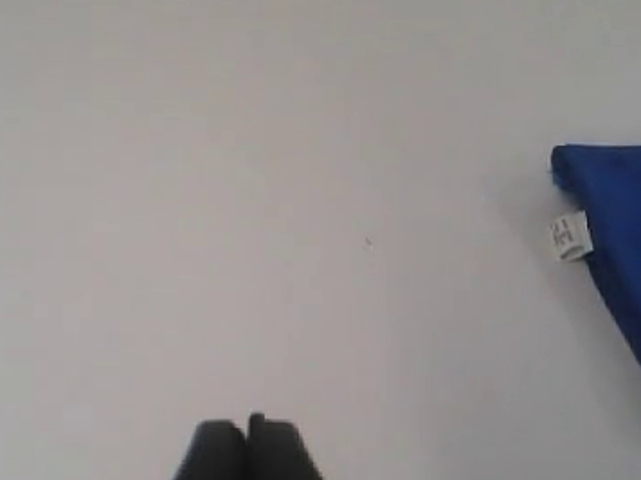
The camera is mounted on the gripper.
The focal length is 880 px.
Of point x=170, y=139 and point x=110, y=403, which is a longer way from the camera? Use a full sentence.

From the camera's viewpoint, the farther of point x=170, y=139 and point x=110, y=403 is point x=170, y=139.

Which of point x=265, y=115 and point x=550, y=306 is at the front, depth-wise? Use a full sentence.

For point x=265, y=115 versus point x=550, y=306, closer to the camera is point x=550, y=306.

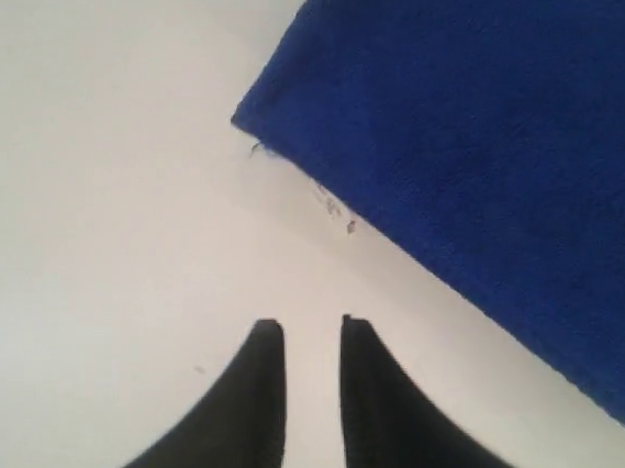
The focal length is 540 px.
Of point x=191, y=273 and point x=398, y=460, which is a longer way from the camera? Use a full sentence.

From the camera's viewpoint, the farther of point x=191, y=273 and point x=398, y=460 is point x=191, y=273.

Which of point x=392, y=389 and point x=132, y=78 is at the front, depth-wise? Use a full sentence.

For point x=392, y=389 versus point x=132, y=78, closer to the camera is point x=392, y=389.

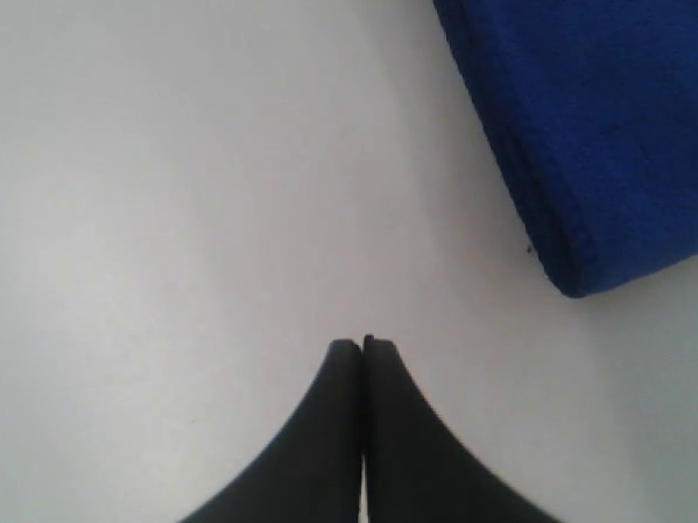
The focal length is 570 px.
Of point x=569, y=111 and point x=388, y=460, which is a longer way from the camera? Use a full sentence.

From the camera's viewpoint, the farther of point x=569, y=111 and point x=388, y=460 is point x=569, y=111.

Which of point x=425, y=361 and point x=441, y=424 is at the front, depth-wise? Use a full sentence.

For point x=425, y=361 versus point x=441, y=424, closer to the camera is point x=441, y=424.

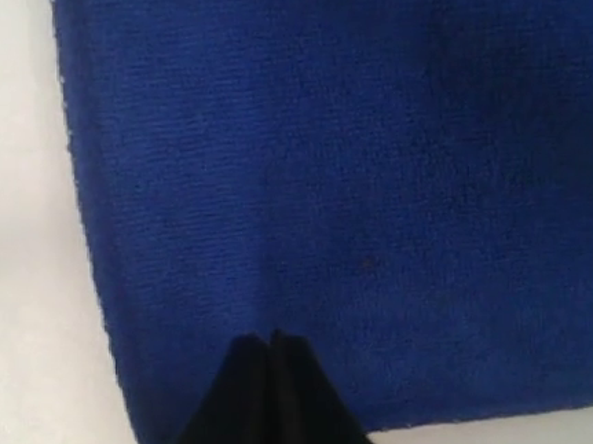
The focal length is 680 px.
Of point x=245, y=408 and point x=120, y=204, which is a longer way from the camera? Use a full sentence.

From the camera's viewpoint, the farther of point x=245, y=408 and point x=120, y=204 is point x=120, y=204.

